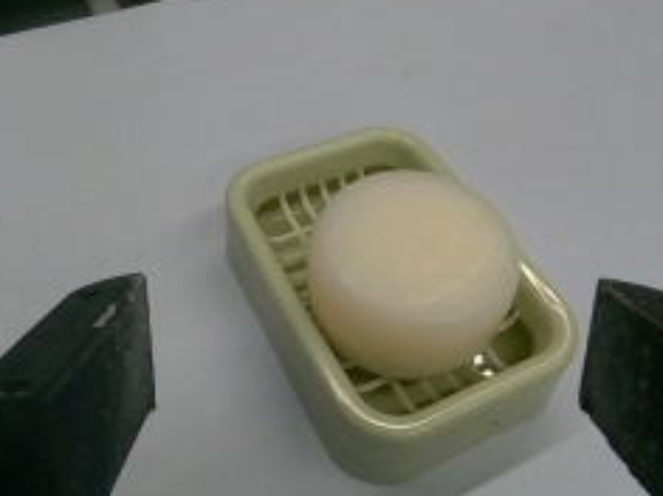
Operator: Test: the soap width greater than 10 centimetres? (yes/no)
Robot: no
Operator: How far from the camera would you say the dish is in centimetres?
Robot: 17.8 centimetres
